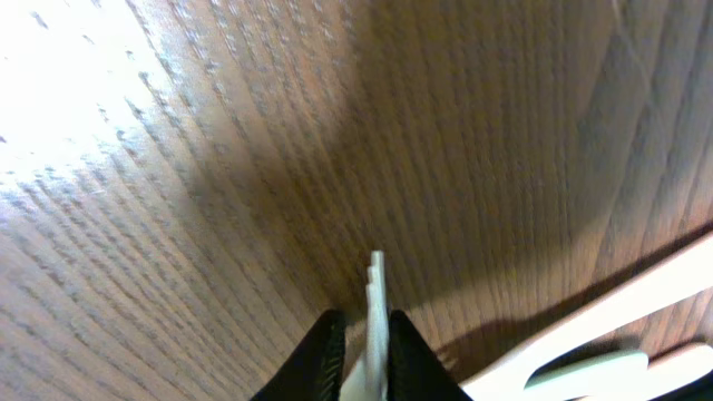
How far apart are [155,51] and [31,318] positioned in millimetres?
64

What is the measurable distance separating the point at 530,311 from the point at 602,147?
59 mm

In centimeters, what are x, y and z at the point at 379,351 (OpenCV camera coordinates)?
(0.5, 3.9, 9.3)

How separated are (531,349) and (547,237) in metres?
0.039

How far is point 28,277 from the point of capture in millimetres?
72

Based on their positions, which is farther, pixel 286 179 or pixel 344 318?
pixel 344 318

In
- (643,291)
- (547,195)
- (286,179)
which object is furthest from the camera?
(643,291)

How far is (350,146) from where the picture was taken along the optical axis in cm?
7.6

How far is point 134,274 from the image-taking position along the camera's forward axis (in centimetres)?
7.8

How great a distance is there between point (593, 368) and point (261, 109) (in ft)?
0.504

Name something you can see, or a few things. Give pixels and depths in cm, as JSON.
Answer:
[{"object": "fork", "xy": [377, 295], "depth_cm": 9.3}]

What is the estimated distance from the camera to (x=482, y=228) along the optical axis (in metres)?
0.097

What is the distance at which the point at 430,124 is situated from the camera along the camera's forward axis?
0.255 feet

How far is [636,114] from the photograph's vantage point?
9.1 centimetres

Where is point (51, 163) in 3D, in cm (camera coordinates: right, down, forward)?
(-5.4, -0.7, 6.3)

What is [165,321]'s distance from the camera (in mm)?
86

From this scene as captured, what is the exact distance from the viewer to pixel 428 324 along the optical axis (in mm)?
111

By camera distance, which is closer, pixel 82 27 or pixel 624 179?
pixel 82 27
